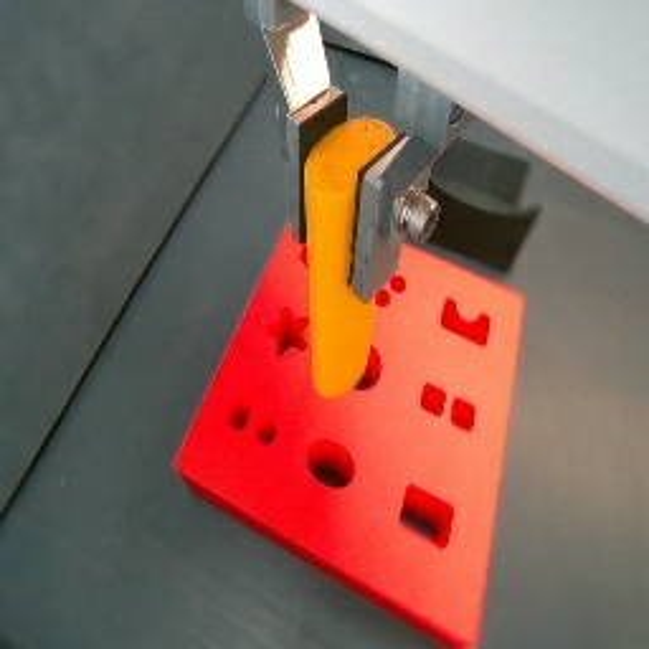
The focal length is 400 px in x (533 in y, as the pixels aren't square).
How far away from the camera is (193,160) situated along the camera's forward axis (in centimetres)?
47.2

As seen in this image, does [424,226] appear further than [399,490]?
No

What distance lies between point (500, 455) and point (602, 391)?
15.7 centimetres

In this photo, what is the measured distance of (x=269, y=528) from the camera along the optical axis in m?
0.282

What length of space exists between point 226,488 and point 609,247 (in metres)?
0.462

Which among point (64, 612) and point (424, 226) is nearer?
point (424, 226)

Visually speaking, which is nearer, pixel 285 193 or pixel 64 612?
pixel 64 612

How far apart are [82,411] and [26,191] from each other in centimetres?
15.4

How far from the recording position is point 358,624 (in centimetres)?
29.9

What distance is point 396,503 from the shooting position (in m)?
0.287

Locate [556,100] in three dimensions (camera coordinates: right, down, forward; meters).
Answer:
(0.037, -0.026, 0.060)

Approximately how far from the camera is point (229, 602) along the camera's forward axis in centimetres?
30.3

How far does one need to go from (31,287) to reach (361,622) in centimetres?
34.5

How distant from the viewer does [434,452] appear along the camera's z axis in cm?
30.3

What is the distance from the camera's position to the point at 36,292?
34.4 cm

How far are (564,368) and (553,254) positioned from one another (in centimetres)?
11.3

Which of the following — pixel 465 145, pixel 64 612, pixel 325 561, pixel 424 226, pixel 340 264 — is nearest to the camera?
pixel 424 226

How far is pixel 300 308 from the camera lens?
35.4cm

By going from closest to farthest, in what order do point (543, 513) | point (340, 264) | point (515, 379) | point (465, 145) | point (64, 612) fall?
point (340, 264) < point (64, 612) < point (543, 513) < point (515, 379) < point (465, 145)

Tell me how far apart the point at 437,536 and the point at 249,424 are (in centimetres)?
16.0

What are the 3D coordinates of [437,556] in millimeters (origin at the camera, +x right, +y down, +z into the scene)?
(83, 119, 273)

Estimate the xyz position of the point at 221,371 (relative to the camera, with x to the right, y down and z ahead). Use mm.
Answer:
(-78, 27, 328)

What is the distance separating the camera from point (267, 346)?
0.338 metres
